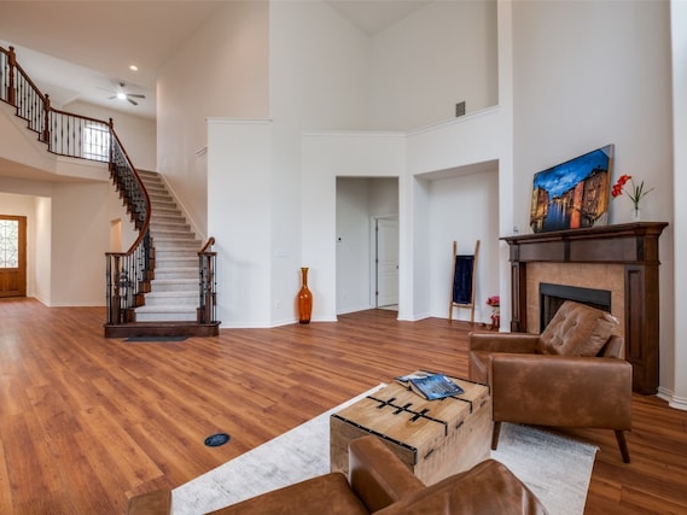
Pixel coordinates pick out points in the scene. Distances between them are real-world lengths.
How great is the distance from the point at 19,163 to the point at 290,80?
17.6 feet

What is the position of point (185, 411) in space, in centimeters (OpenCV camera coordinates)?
(-123, 120, 271)

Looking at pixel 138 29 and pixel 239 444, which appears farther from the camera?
pixel 138 29

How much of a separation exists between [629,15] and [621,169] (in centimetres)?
149

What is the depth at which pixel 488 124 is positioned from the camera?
5.31 m

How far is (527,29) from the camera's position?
4.74 m

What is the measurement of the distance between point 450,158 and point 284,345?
13.0 feet

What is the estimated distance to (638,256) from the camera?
119 inches

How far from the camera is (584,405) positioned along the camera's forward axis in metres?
2.07

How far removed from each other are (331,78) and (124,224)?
572cm

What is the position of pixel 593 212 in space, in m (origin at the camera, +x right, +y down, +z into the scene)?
(2.57, -0.46, 3.61)

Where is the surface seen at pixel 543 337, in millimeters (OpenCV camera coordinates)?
(1575, 627, 2758)

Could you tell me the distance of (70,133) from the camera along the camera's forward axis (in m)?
9.77

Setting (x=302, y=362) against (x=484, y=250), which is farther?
(x=484, y=250)

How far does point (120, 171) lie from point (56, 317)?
11.8 feet

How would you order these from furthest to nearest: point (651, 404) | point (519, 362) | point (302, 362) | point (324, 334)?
1. point (324, 334)
2. point (302, 362)
3. point (651, 404)
4. point (519, 362)

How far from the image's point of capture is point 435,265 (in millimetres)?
6735

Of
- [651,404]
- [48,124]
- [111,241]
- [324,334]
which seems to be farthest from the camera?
[111,241]

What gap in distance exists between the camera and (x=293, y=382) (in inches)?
130

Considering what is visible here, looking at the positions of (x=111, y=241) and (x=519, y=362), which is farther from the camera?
(x=111, y=241)

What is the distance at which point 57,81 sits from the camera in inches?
379

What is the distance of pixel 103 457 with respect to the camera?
2.10m

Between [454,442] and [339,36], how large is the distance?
762 cm
